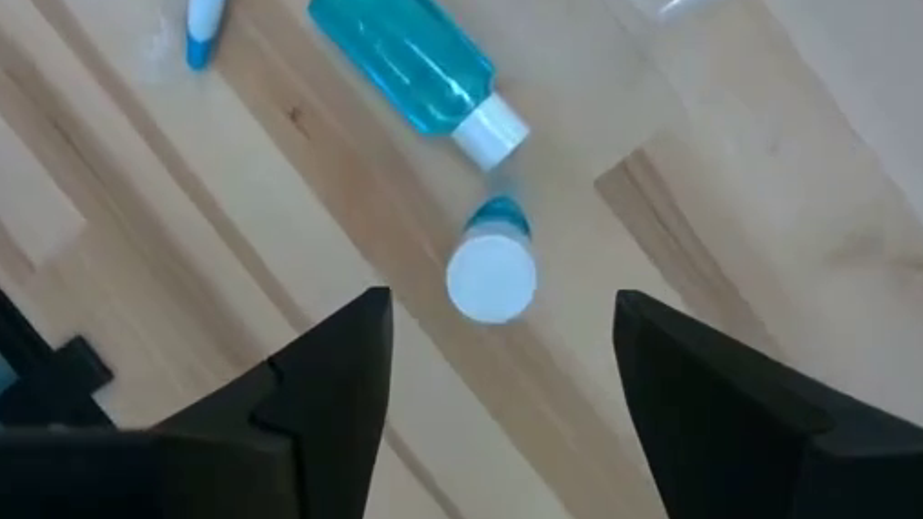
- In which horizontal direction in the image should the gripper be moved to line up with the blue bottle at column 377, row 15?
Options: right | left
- left
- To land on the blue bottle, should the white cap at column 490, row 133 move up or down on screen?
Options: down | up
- up
